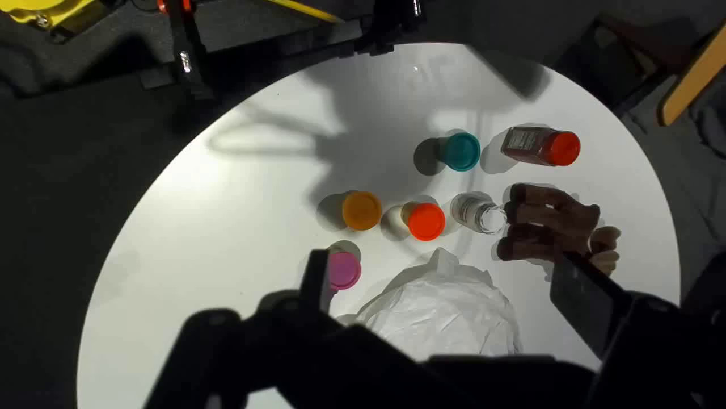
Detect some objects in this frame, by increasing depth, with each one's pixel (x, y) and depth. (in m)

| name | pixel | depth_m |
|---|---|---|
| orange lidded container | [362, 211] | 0.517 |
| red capped spice bottle | [546, 146] | 0.530 |
| orange lidded container | [425, 222] | 0.541 |
| teal lidded container | [461, 151] | 0.542 |
| clear glass jar | [475, 211] | 0.561 |
| brown toy hand | [545, 222] | 0.600 |
| white plastic bag | [441, 305] | 0.631 |

